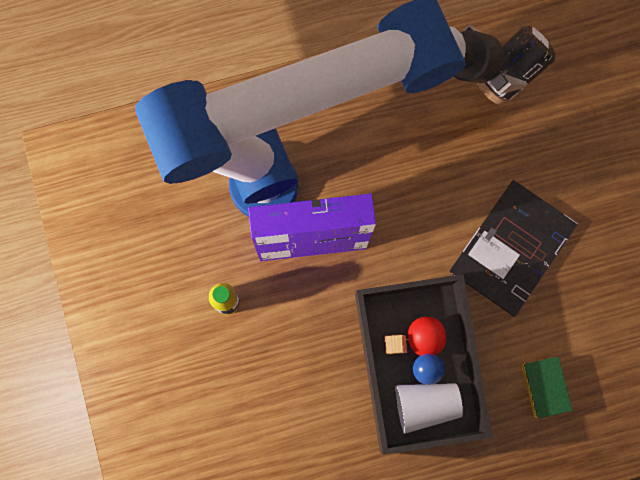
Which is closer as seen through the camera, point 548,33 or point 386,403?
point 386,403

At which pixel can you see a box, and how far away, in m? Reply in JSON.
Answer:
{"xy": [312, 227], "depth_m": 1.498}

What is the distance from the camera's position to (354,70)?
1328 millimetres

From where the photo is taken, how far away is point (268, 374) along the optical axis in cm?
172.5

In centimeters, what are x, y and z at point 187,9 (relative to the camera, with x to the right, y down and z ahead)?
(-38.8, -67.6, 266.8)

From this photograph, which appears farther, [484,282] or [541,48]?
[484,282]

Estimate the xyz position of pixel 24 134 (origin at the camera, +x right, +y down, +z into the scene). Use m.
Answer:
(-0.583, -0.208, 1.796)

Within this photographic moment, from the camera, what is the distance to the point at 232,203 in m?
1.779

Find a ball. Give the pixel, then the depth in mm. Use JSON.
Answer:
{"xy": [428, 369], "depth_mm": 1638}

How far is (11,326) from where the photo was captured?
2509 millimetres

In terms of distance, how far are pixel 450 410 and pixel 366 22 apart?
1.398 meters

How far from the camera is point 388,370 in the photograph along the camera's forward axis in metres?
1.726

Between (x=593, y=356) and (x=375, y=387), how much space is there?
43.3cm

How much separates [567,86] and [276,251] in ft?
2.244

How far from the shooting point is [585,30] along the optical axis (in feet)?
6.060

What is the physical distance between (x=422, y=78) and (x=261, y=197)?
15.02 inches

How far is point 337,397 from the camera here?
1.720m

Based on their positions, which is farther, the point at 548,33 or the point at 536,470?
the point at 548,33

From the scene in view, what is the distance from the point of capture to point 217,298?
1616 mm
